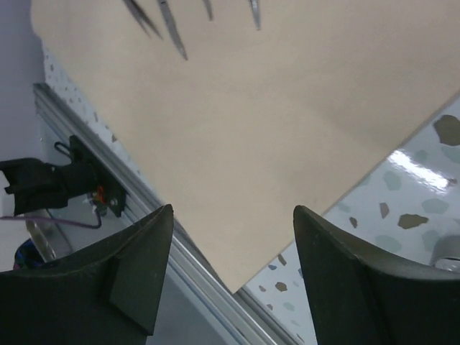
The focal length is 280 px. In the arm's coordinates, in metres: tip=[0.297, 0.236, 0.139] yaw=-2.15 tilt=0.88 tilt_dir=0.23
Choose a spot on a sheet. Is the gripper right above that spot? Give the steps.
Sheet: pixel (277, 115)
Spot straight below the gripper: (329, 164)
Gap right in the picture ≈ -0.052 m
Gap up in the picture ≈ 0.037 m
Picture right, in the arm's axes = (cos(yaw), sin(yaw)) = (cos(-2.15), sin(-2.15)) = (-0.547, -0.837)
Picture up, in the arm's axes = (-sin(yaw), cos(yaw)) = (0.837, -0.547)
Move = gap right · picture right + gap up · picture up = -0.052 · (-0.547, -0.837) + 0.037 · (0.837, -0.547) = (0.059, 0.023) m
New position = tip + move = (0.297, 0.236) + (0.059, 0.023) = (0.356, 0.259) m
Length of the move = √(0.059² + 0.023²) = 0.063 m
Lined up (within 0.02 m)? 0.063 ≥ 0.02, so no
